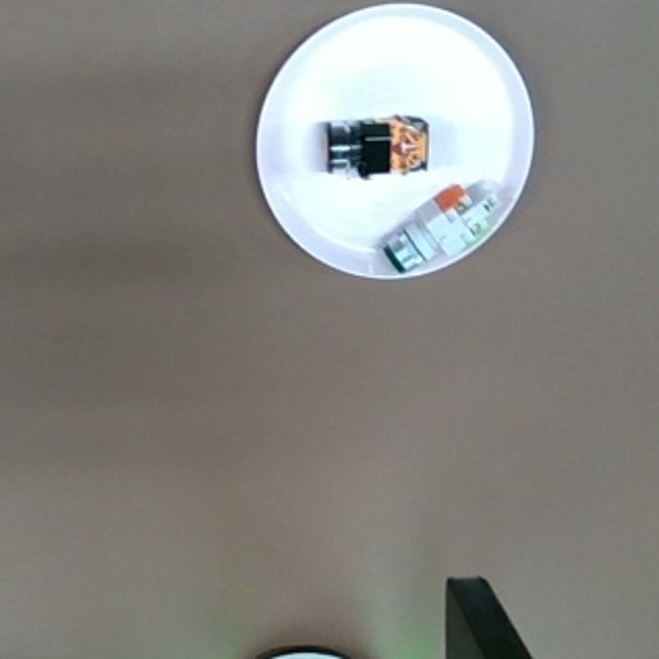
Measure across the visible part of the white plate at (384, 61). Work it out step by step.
Actual size ≈ 18.2 cm
Edges: (395, 5), (395, 278)
Size in pixels = 278 − 5 = 273 px
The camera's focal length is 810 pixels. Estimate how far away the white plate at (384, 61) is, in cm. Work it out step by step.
Depth = focal length × actual size ÷ size in pixels = 810 × 18.2 ÷ 273 = 54.0 cm
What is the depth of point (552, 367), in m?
0.613
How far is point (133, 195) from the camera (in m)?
0.567
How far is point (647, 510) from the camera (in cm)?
66.3
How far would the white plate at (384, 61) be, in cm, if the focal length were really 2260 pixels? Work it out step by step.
Depth = focal length × actual size ÷ size in pixels = 2260 × 18.2 ÷ 273 = 150.7 cm
